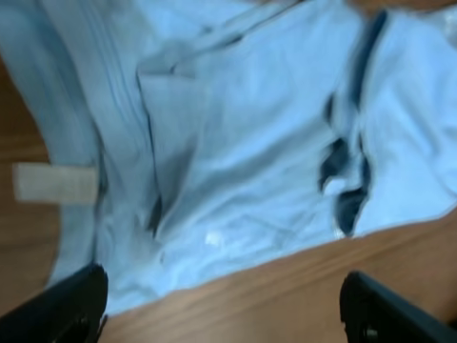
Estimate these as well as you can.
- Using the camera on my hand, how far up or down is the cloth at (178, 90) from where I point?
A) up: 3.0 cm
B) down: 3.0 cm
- A
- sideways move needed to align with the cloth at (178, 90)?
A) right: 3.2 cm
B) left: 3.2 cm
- B
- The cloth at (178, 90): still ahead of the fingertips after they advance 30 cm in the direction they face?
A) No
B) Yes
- A
